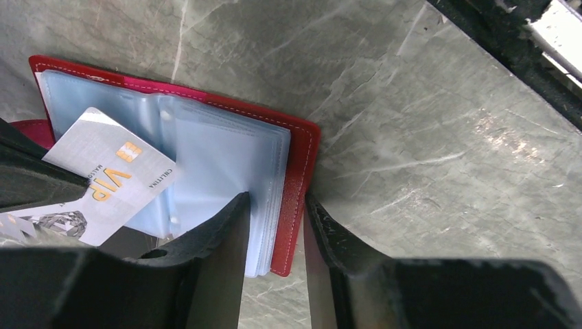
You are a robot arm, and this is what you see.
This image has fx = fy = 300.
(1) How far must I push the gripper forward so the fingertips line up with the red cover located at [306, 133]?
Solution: 0.016 meters.
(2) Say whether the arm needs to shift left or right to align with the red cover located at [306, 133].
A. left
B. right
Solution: B
